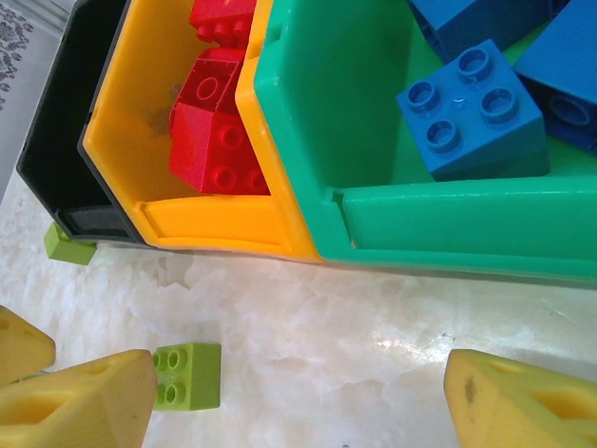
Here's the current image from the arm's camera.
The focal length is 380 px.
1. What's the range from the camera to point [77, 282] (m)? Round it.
around 0.33 m
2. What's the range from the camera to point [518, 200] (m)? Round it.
around 0.09 m
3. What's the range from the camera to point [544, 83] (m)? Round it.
around 0.10 m
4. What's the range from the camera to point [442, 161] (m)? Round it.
around 0.11 m
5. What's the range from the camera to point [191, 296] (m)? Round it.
around 0.23 m
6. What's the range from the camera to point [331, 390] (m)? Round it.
around 0.15 m
